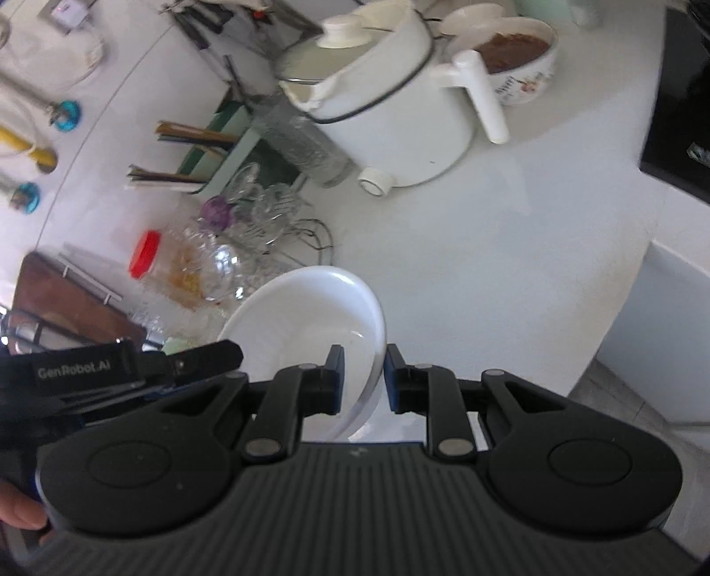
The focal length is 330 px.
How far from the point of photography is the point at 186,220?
456 mm

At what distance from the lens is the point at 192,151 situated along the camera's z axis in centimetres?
47.6

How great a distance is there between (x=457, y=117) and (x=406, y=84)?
87mm

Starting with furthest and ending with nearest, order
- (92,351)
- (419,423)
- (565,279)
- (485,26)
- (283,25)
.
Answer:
(283,25) → (485,26) → (419,423) → (565,279) → (92,351)

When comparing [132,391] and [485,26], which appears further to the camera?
[485,26]

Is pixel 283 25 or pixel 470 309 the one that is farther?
pixel 283 25

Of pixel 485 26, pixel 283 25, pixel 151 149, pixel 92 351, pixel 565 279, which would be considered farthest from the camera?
pixel 151 149

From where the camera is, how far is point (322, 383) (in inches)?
3.84

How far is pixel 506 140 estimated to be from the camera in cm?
31.1

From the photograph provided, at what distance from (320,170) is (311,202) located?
0.061m

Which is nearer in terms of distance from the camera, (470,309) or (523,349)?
(523,349)

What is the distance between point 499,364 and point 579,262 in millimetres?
114

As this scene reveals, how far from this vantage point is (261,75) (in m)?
0.461

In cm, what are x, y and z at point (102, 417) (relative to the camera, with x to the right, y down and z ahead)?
(-12.3, 6.8, 10.9)

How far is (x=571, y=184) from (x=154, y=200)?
2.003 ft

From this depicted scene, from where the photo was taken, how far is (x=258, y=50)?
1.390ft

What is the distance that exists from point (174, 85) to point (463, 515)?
0.611m

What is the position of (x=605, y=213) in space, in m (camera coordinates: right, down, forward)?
(0.227, -0.056, 0.237)

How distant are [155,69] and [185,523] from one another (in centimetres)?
59.9

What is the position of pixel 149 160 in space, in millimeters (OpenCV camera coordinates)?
(-359, -195, 450)

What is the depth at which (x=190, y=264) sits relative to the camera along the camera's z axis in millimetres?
500

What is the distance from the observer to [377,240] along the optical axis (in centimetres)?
38.6

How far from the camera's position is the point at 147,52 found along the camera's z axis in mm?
356
